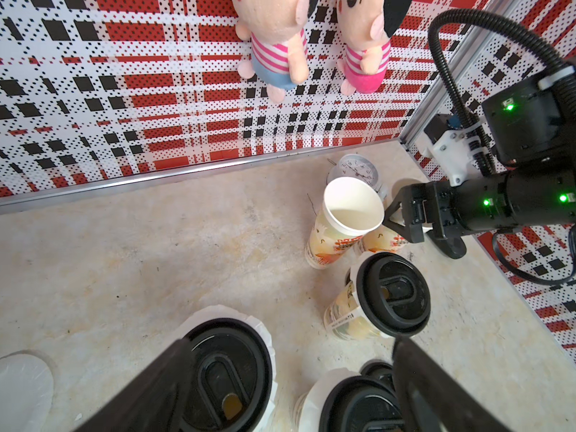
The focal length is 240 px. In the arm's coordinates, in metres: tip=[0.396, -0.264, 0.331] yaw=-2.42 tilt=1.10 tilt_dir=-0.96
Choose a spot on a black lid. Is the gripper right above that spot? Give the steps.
Black lid: at (392, 285)
Spot straight below the gripper: (259, 375)
Error right in the picture: about 0.145 m
Error up in the picture: about 0.082 m
Picture right, in the arm's axes = (cos(yaw), sin(yaw)) = (cos(-2.42), sin(-2.42)) = (-0.751, -0.661)
Picture up, in the arm's axes = (-sin(yaw), cos(yaw)) = (0.661, -0.751)
Move = error right * picture right + error up * picture up = 0.145 * (-0.751, -0.661) + 0.082 * (0.661, -0.751) = (-0.055, -0.157) m
New position = tip + move = (0.396, -0.264) + (-0.055, -0.157) = (0.341, -0.421) m
Length of the move = sqrt((-0.055)^2 + (-0.157)^2) = 0.166 m
Lined up (within 0.02 m)? 0.166 >= 0.02, so no
